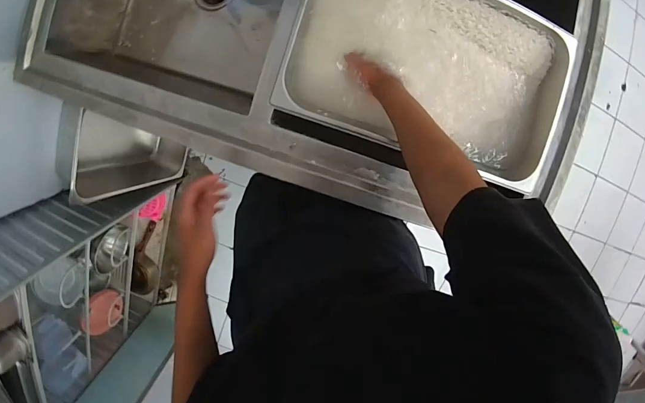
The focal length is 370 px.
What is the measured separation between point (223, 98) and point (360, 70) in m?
0.363

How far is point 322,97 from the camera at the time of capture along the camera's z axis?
0.656 meters

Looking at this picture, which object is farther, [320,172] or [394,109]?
[320,172]

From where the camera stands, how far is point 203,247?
1.706ft

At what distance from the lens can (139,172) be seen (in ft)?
4.002

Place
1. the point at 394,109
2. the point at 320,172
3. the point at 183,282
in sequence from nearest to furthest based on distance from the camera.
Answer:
the point at 183,282
the point at 394,109
the point at 320,172

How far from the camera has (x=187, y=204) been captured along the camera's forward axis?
0.521 m

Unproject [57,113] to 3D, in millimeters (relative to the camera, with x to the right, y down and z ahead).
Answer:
(-735, -222, 808)

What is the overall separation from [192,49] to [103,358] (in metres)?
1.191

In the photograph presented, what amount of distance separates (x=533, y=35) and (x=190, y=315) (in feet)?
2.518

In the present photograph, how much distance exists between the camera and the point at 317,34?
2.082 ft

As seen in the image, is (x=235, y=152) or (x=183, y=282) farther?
(x=235, y=152)

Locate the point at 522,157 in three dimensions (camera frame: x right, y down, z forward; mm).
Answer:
(420, -76, 687)

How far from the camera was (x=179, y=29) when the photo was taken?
39.17 inches

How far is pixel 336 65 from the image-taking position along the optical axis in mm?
650

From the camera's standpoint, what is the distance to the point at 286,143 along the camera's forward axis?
0.629 metres

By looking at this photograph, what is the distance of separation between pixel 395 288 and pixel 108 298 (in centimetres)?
115.9

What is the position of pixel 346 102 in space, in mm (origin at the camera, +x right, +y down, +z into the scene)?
(45, -180, 658)

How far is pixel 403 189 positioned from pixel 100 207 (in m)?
0.926

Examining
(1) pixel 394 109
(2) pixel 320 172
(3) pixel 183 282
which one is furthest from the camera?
(2) pixel 320 172

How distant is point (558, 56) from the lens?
57.9 centimetres

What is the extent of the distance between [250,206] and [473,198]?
59.1 centimetres
